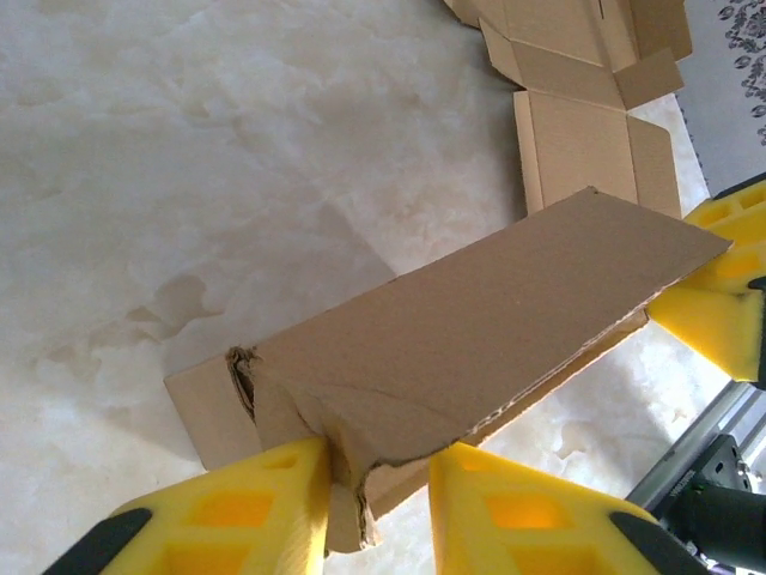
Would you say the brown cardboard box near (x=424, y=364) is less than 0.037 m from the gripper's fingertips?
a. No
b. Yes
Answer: b
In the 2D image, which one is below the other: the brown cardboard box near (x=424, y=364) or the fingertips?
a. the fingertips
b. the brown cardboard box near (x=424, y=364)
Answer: a
